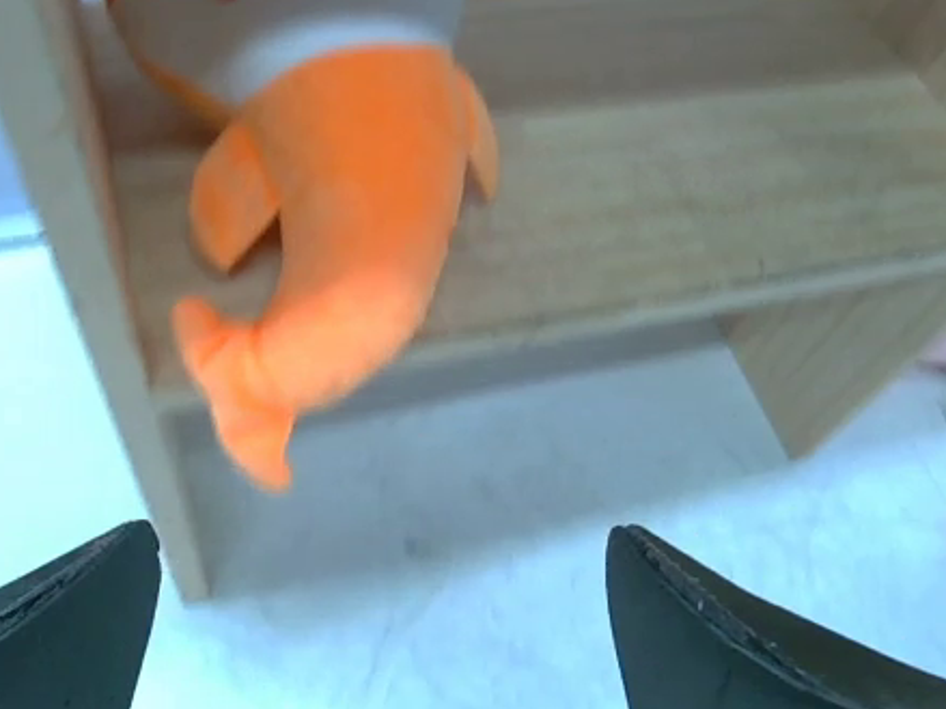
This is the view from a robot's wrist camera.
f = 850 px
[INFO] fingertip advance needed to reach the orange fish toy at (300, 33) (cm): 17
[INFO] the orange fish toy at (300, 33) L-R distance from jaws (cm): left 3
